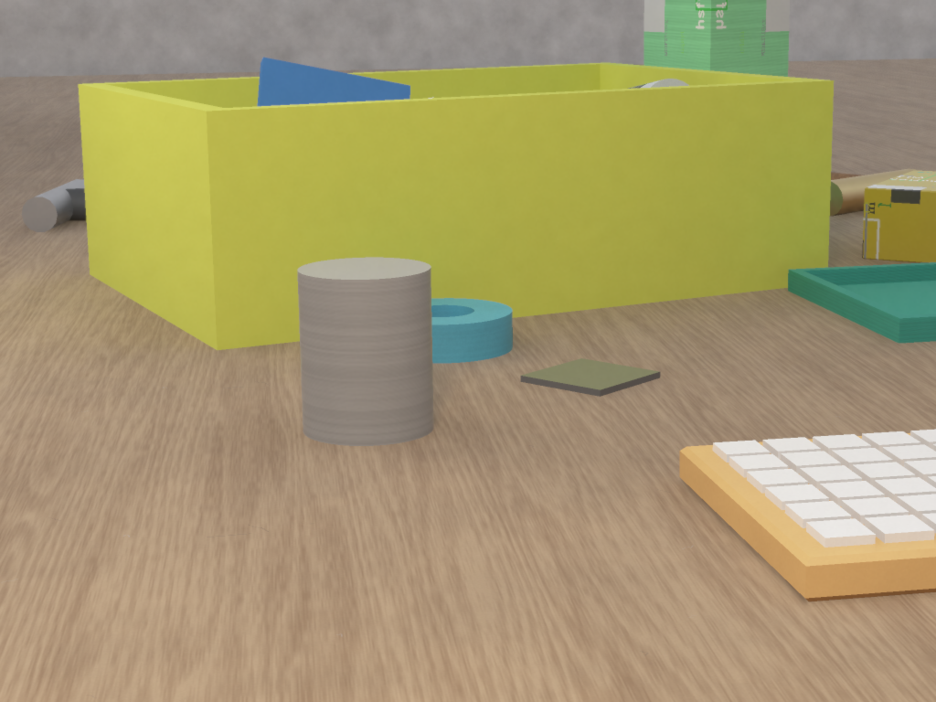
Operator: In three-dimensional space, how far apart are the tile near 590,377 and the cylinder near 366,350? (in centimeters) Answer in JSON.
Robot: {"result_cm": 14.5}
Operator: Judging by the image, how wide do you think the cylinder near 366,350 is? (in centimeters) Answer in JSON.
Robot: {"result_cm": 5.3}
Operator: Estimate the physical length of the cylinder near 366,350 from the picture. (in centimeters) Answer in JSON.
Robot: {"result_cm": 8.0}
